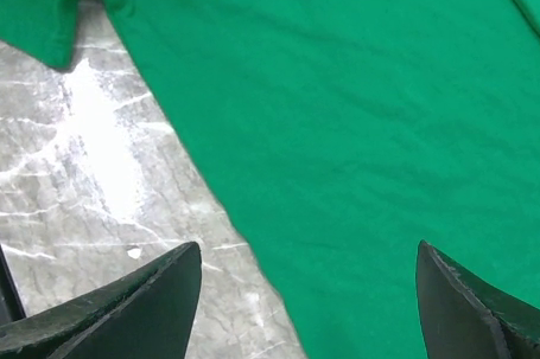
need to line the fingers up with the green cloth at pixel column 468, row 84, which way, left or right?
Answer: Looks like right.
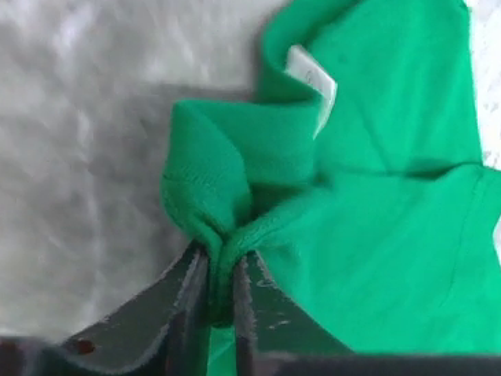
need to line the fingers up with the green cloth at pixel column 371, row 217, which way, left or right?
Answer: Looks like right.
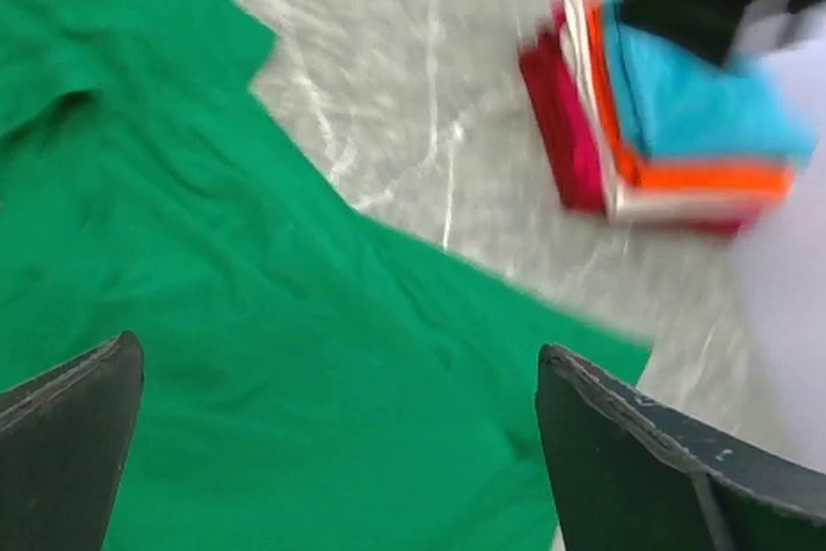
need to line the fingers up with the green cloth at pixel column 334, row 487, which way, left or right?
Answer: Looks like left.
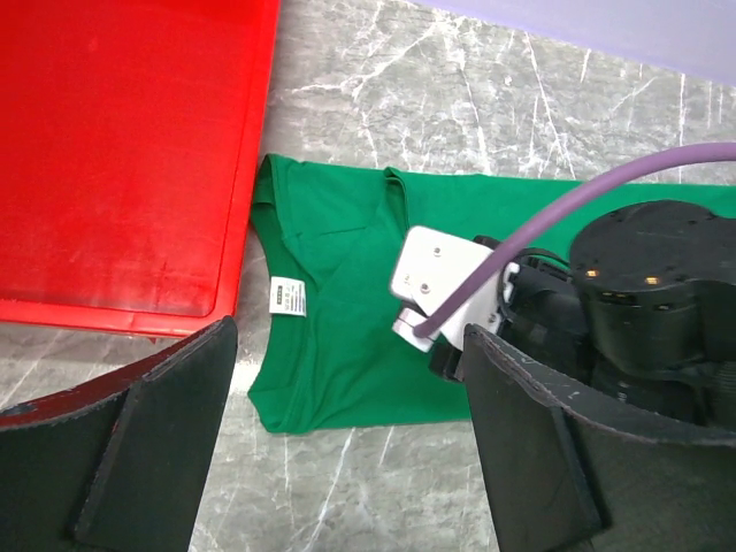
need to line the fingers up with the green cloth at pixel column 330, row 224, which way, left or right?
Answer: Looks like left.
